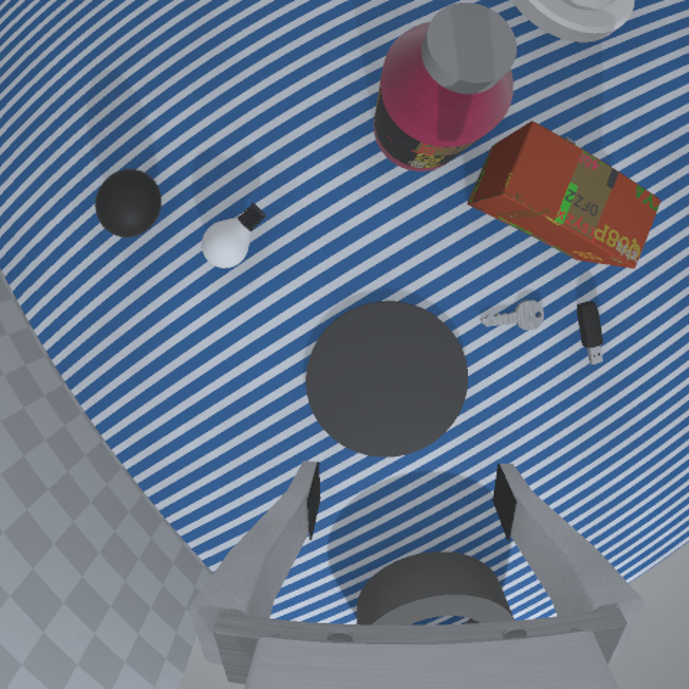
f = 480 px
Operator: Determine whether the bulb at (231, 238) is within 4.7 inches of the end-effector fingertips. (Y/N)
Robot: N.
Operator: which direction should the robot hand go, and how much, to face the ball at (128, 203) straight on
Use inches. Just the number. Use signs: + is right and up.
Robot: [-5.7, 4.0]
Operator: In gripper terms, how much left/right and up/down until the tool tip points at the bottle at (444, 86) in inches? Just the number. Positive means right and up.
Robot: [0.5, 5.3]
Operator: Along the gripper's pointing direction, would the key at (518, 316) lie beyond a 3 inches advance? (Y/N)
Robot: Y.
